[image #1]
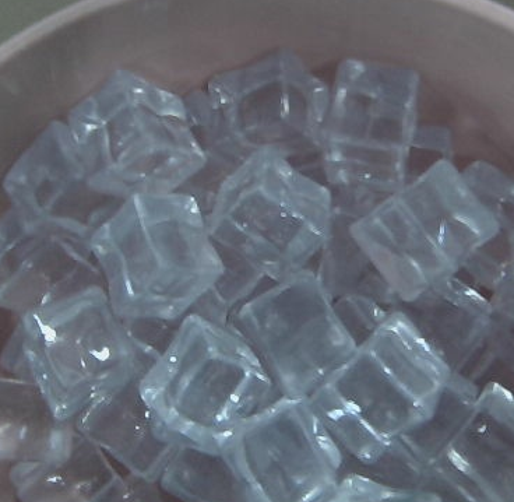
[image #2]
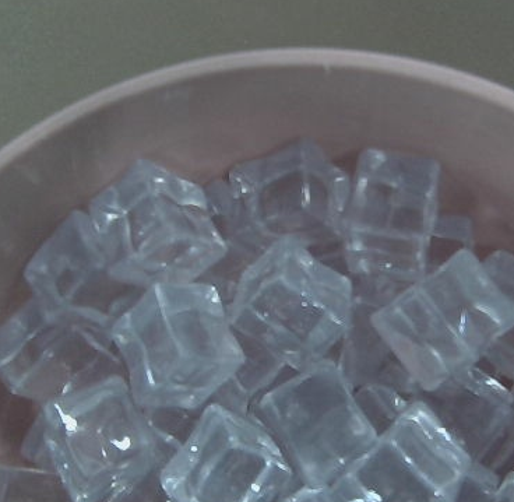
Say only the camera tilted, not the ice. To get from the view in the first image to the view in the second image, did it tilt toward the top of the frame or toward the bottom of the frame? Toward the top of the frame.
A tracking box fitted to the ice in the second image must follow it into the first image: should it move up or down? Up.
